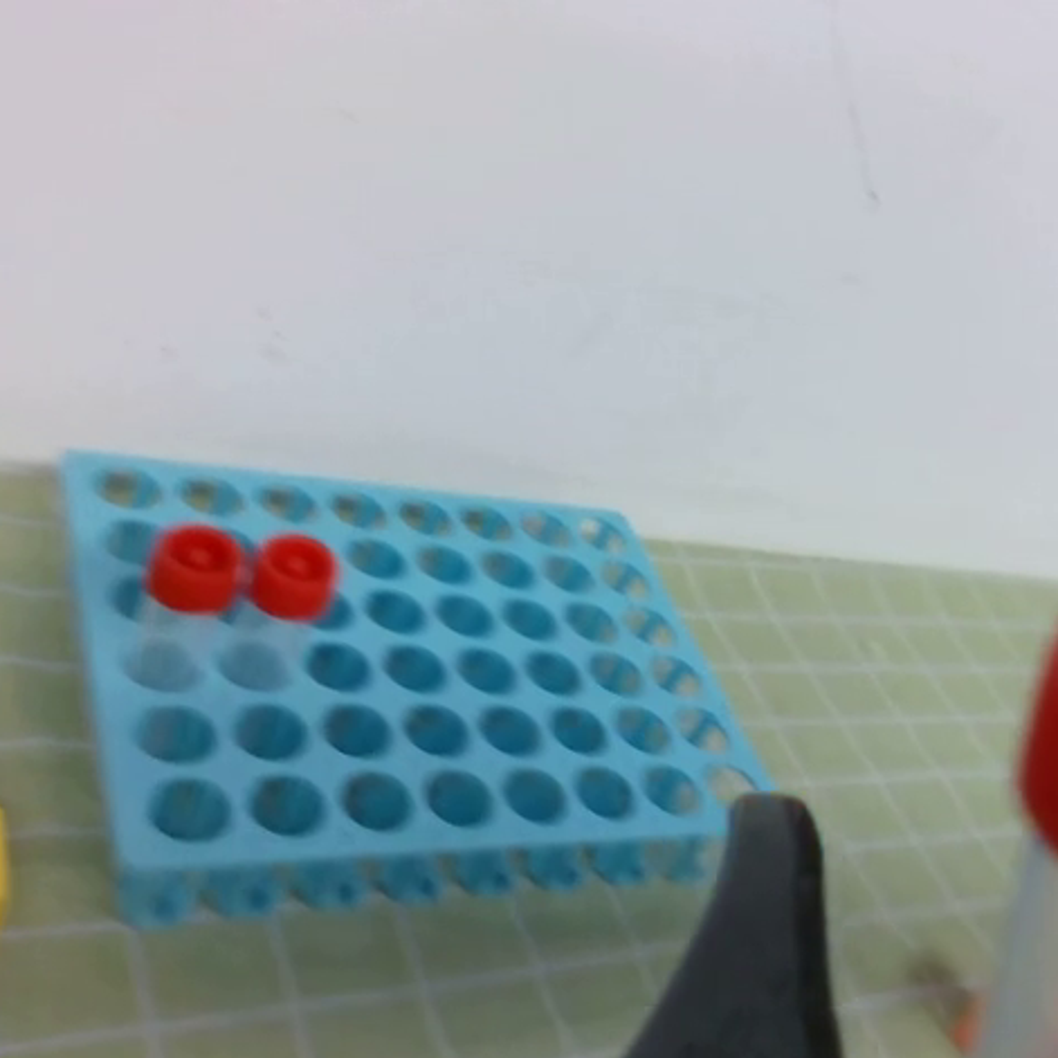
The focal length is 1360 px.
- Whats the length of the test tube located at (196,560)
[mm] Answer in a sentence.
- Measured along its longest side, the test tube located at (196,560) is about 62 millimetres.
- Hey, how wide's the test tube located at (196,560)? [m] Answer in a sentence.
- To grasp the test tube located at (196,560), the gripper must open about 0.024 metres.
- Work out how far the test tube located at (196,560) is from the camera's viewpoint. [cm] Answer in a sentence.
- The range from the camera to the test tube located at (196,560) is 46.0 centimetres.
